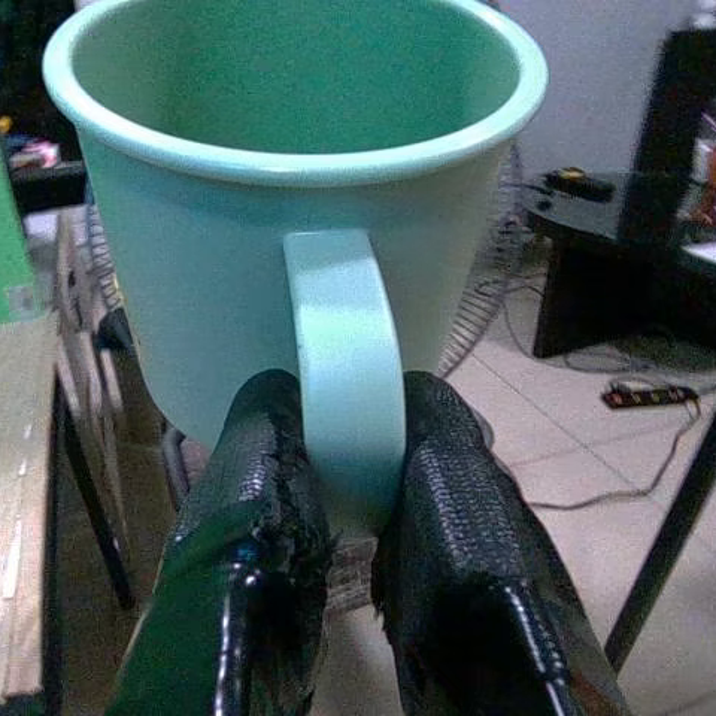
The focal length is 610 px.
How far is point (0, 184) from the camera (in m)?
0.43
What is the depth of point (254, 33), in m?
0.13
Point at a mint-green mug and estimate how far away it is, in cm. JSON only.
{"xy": [296, 193], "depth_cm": 7.9}
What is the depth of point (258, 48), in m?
0.14
